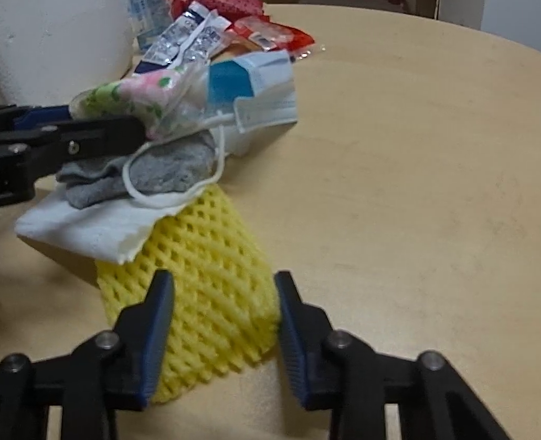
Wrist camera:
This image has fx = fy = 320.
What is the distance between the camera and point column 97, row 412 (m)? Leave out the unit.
0.051
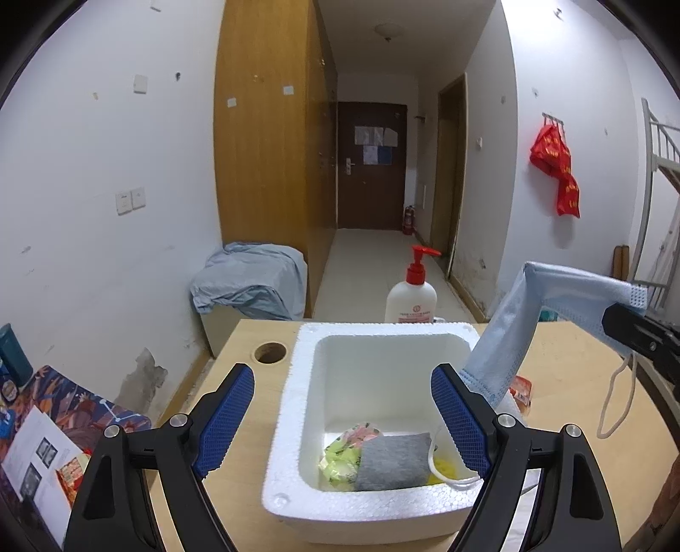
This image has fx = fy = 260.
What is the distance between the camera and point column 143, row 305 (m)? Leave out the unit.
0.893
